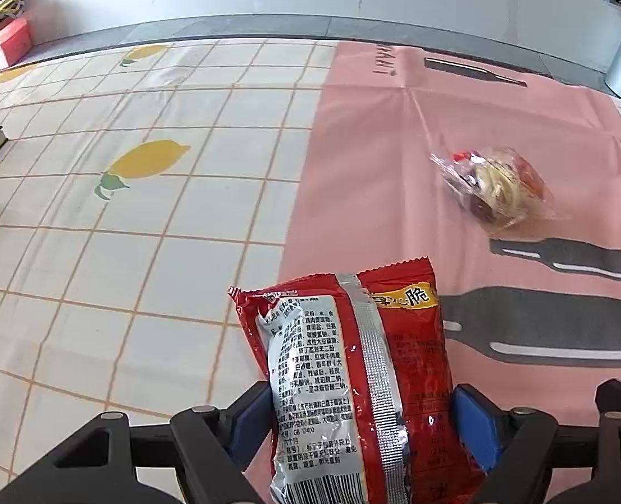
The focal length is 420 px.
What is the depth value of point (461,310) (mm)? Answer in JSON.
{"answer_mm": 191}
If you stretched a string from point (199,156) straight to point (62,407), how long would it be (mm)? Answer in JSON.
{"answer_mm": 171}
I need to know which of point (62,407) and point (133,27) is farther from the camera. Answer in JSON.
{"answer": "point (133,27)"}
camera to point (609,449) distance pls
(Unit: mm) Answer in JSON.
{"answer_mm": 62}
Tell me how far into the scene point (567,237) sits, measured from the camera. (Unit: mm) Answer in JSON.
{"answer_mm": 219}
